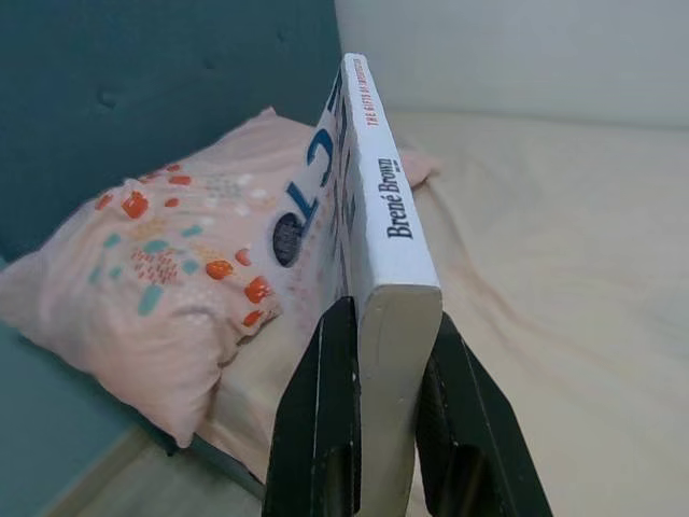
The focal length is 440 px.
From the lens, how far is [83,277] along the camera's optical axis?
22.28 inches

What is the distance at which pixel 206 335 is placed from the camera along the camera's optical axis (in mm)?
534

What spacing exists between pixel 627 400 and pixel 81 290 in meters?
0.640

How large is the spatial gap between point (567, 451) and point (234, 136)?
0.730 metres

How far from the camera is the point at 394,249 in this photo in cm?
7.9

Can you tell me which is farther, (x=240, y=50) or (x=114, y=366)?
(x=240, y=50)

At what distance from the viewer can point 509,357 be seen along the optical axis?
0.511 metres

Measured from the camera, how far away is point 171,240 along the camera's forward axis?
0.582 metres

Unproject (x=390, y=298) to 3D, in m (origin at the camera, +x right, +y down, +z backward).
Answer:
(0.008, 0.007, -0.072)

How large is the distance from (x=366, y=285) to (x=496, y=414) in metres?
0.029

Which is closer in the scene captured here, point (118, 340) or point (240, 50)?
point (118, 340)

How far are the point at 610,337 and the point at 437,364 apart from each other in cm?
52.8

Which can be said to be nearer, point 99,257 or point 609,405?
point 609,405

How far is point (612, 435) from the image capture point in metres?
0.420

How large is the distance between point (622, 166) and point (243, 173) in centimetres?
68.5

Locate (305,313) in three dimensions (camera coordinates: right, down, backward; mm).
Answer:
(-21, 33, -245)

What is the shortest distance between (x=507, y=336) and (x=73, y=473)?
0.903m

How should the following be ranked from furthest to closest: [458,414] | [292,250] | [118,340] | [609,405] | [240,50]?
[240,50]
[118,340]
[609,405]
[292,250]
[458,414]

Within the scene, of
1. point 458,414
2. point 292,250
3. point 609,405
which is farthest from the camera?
point 609,405

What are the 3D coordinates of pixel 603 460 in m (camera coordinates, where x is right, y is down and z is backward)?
(0.239, 0.190, -0.404)

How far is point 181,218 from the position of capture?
2.015 feet

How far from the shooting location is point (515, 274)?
2.033ft

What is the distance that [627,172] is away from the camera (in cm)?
79.5
